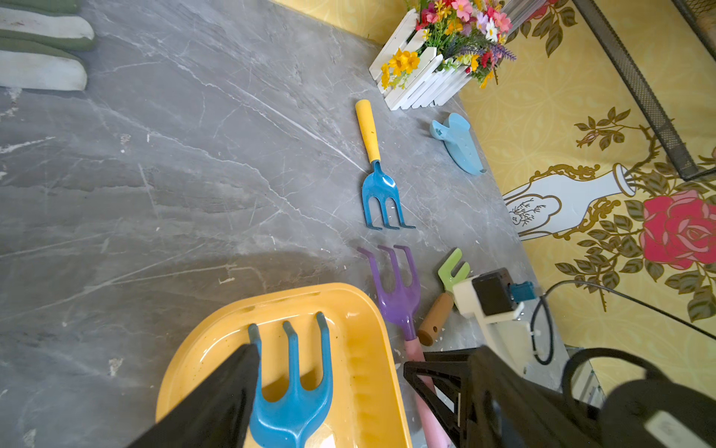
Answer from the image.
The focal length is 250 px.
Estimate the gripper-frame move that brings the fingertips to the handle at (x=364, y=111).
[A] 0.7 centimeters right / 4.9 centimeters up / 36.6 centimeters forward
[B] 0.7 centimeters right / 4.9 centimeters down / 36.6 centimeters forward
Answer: A
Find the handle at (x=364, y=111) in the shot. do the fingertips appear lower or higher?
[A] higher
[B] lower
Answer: B
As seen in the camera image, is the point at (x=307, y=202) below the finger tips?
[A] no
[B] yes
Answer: A
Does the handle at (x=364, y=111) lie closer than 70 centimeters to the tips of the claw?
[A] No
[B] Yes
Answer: B
